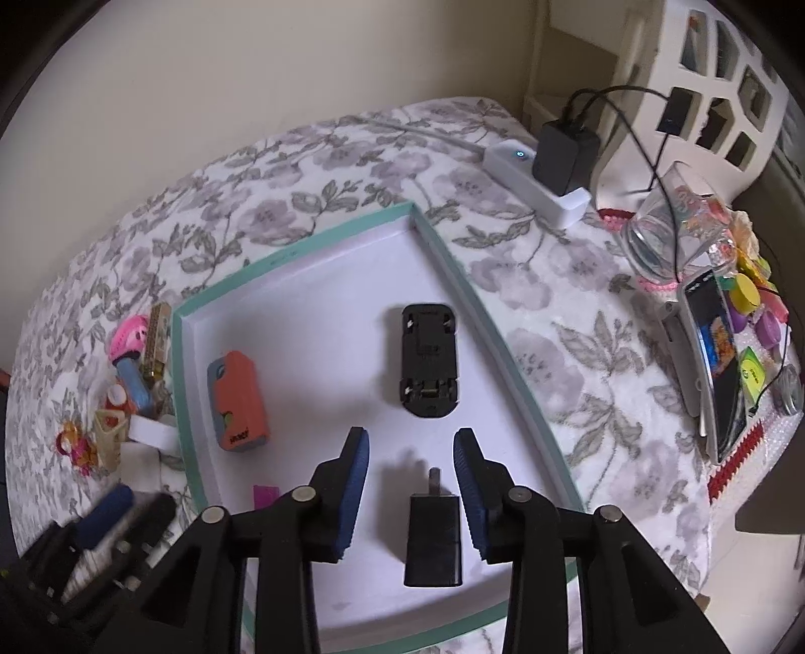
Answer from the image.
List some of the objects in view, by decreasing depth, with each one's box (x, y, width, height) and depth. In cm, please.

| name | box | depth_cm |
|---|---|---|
| white power strip | [482, 139, 109, 90] | 25.0 |
| white tray | [172, 203, 410, 451] | 22.7 |
| black plastic part | [532, 120, 69, 77] | 18.9 |
| black plastic part | [399, 304, 59, 114] | 17.7 |
| pink toy | [253, 485, 29, 25] | 17.3 |
| black plastic part | [404, 495, 58, 93] | 12.9 |

